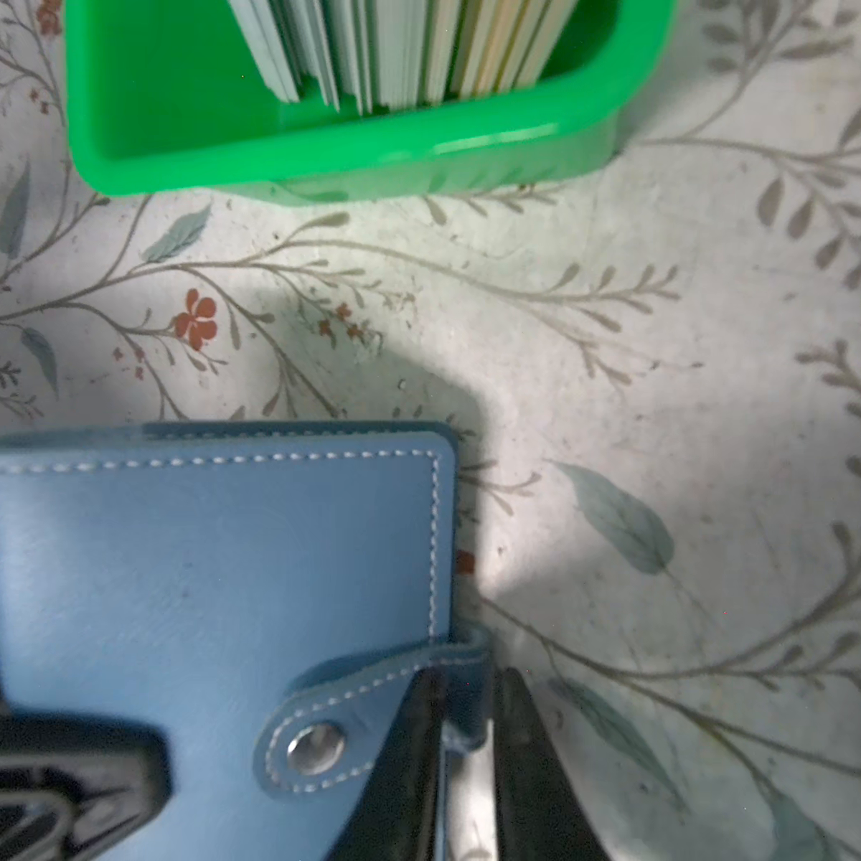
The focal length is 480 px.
- With the credit cards at 398,43 as the goal, is the required motion of the nearby tray at 176,111 to the left or to the right in the image?
- Right
- Down or up in the image: which way moves the gripper toward the credit cards at 398,43?
- Up
